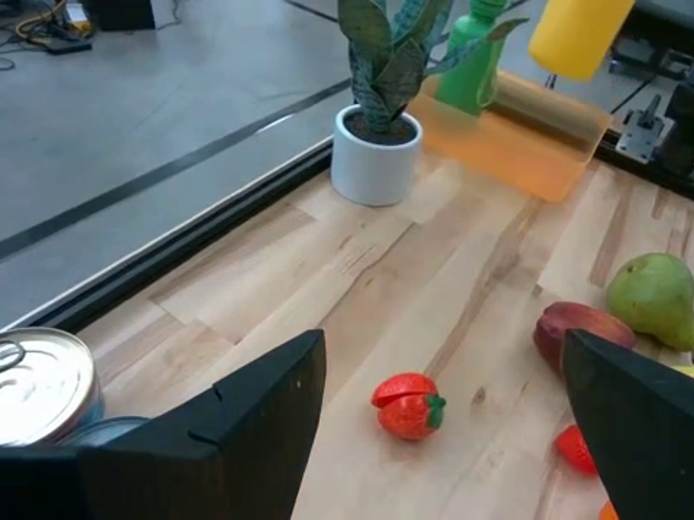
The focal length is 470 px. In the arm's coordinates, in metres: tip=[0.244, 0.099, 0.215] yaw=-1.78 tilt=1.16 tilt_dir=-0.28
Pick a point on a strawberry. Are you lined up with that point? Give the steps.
Strawberry: pixel (568, 442)
Spot straight below the gripper: below the image
Offset right in the image ~ 0.147 m
Offset up in the image ~ 0.088 m
Image right, in the arm's axes = (cos(yaw), sin(yaw)) = (cos(-1.78), sin(-1.78)) = (-0.208, -0.978)
Image up, in the arm's axes = (-sin(yaw), cos(yaw)) = (0.978, -0.208)
Move = offset right * image right + offset up * image up = 0.147 * (-0.208, -0.978) + 0.088 * (0.978, -0.208) = (0.055, -0.162) m
New position = tip + move = (0.244, 0.099) + (0.055, -0.162) = (0.299, -0.063) m
Length of the move = sqrt(0.055**2 + (-0.162)**2) = 0.171 m
Lined up (within 0.02 m)? 0.171 >= 0.02, so no
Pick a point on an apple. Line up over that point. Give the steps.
Apple: pixel (568, 315)
Spot straight below the gripper: below the image
Offset right in the image ~ 0.157 m
Offset up in the image ~ 0.182 m
Image right, in the arm's axes = (cos(yaw), sin(yaw)) = (cos(-1.78), sin(-1.78)) = (-0.208, -0.978)
Image up, in the arm's axes = (-sin(yaw), cos(yaw)) = (0.978, -0.208)
Move = offset right * image right + offset up * image up = 0.157 * (-0.208, -0.978) + 0.182 * (0.978, -0.208) = (0.145, -0.191) m
New position = tip + move = (0.244, 0.099) + (0.145, -0.191) = (0.389, -0.092) m
Length of the move = sqrt(0.145**2 + (-0.191)**2) = 0.240 m
Lined up already (within 0.02 m)? 0.240 >= 0.02, so no
